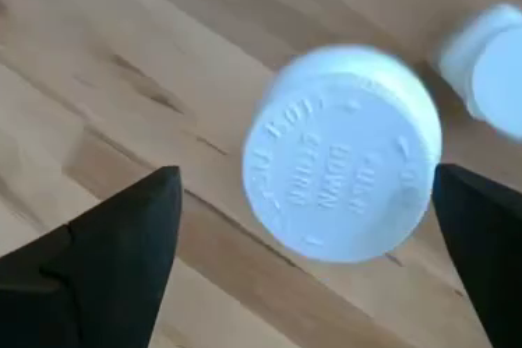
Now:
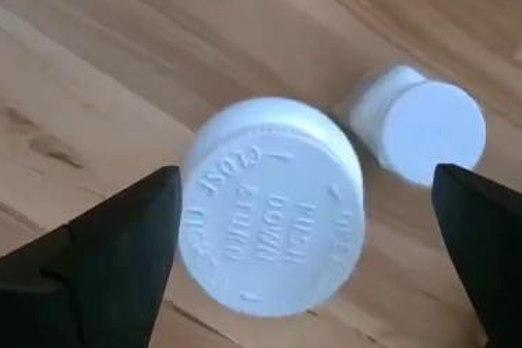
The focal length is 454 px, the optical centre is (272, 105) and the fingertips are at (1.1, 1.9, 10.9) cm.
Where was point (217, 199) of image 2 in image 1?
[281, 145]
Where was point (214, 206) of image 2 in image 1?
[278, 151]
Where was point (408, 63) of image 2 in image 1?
[509, 1]
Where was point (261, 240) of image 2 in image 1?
[324, 188]
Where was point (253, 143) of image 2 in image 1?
[319, 92]
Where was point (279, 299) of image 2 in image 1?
[341, 247]
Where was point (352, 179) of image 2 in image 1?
[421, 134]
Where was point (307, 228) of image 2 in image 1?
[370, 179]
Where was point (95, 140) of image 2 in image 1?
[191, 85]
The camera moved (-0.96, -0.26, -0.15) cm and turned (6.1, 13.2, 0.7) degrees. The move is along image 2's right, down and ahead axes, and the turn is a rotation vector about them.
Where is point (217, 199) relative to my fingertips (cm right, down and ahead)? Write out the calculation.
In image 1: (281, 145)
Lens distortion: small
Without the rotation = (281, 145) rotated by (-6.1, -13.2, -0.7) degrees = (175, 197)
Disparity in x = 175 - 217 = -42 px
Pixels from centre = 175 - 272 = -97 px
Depth = (focal length * move right - pixels from centre * move ahead) / disparity = (454 * (-0.96) - (-97) * (-0.15)) / (-42) = (-435.84 - 14.55) / (-42) = -450.39 / (-42) = 10.7 cm
Right of the camera = (x - centre x) * depth / focal length = (217 - 272) * 10.7 / 454 = -1.3 cm
Down from the camera = (y - centre y) * depth / focal length = (199 - 105) * 10.7 / 454 = 2.2 cm
From the fingertips = (right, down, depth) - fingertips = (-1.3, 2.2, 10.7) - (1.1, 1.9, 10.9) = (-2.4, 0.3, -0.2) cm
Is that point where the fingertips would close? maybe
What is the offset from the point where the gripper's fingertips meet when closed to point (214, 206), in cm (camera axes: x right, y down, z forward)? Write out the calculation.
In image 1: (278, 151)
Lens distortion: small
Without the rotation = (278, 151) rotated by (-6.1, -13.2, -0.7) degrees = (172, 203)
Disparity in x = 172 - 214 = -42 px
Pixels from centre = 172 - 272 = -100 px
Depth = (focal length * move right - pixels from centre * move ahead) / disparity = (454 * (-0.96) - (-100) * (-0.15)) / (-42) = (-435.84 - 15) / (-42) = -450.84 / (-42) = 10.7 cm
Right of the camera = (x - centre x) * depth / focal length = (214 - 272) * 10.7 / 454 = -1.4 cm
Down from the camera = (y - centre y) * depth / focal length = (206 - 105) * 10.7 / 454 = 2.4 cm
From the fingertips = (right, down, depth) - fingertips = (-1.4, 2.4, 10.7) - (1.1, 1.9, 10.9) = (-2.5, 0.5, -0.2) cm
Is that point where the fingertips would close? maybe
